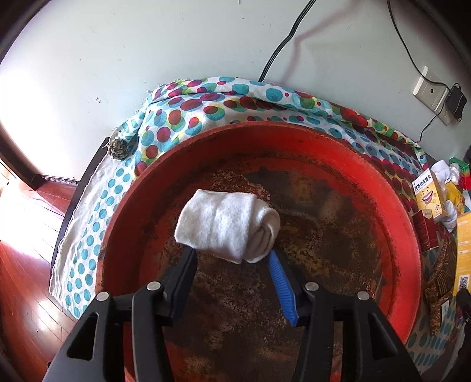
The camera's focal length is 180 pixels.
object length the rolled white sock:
2.7 inches
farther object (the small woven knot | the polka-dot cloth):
the small woven knot
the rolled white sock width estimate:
1.9 inches
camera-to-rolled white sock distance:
4.6 inches
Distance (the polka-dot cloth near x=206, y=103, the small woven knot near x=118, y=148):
11.4 inches
